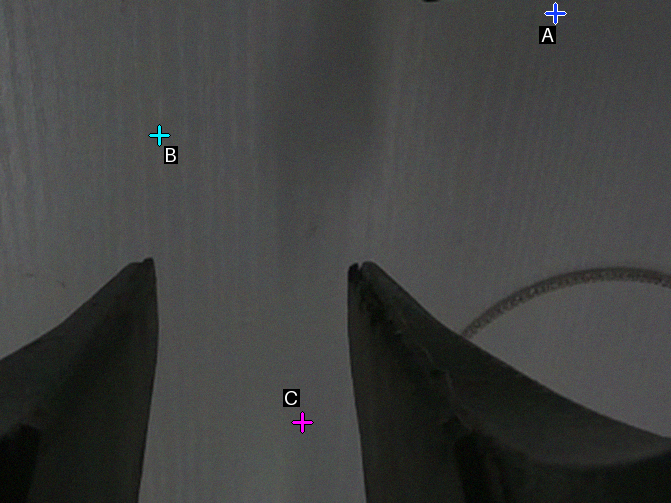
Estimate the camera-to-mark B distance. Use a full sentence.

Mark B lies at roughly 19.6 cm from the camera.

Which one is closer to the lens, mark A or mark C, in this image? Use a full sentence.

In the depth comparison of mark A and mark C, the closer one is mark A.

